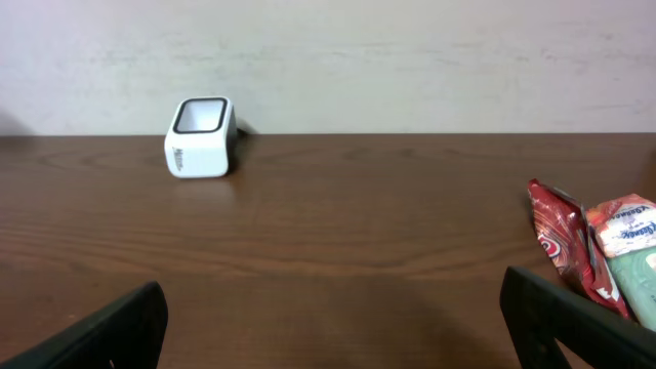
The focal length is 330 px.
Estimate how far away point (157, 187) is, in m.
0.468
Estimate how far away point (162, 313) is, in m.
0.094
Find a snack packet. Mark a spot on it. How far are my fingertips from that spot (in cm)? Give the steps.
Where the fingertips would meet: pixel (324, 305), depth ~ 9.5 cm
Snack packet: pixel (566, 239), depth ~ 33.1 cm
Ahead = object depth - fingertip depth = 33.1 - 9.5 = 23.6 cm
Right of the fingertips ~ 24.2 cm
Down from the fingertips ~ 2.2 cm
Distance = sqrt(ahead**2 + right**2 + down**2) = sqrt(23.6**2 + 24.2**2 + 2.2**2) = 33.9 cm
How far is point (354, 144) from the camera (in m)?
0.574
